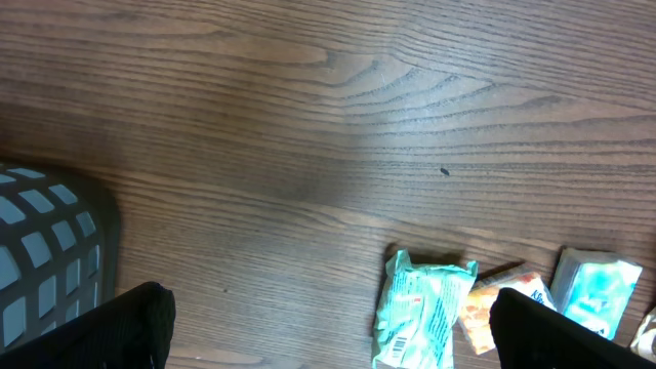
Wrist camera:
How far away from the fingertips is the teal packet at (424, 288)? -> Right now, the teal packet at (424, 288) is 7.7in from the gripper tips.
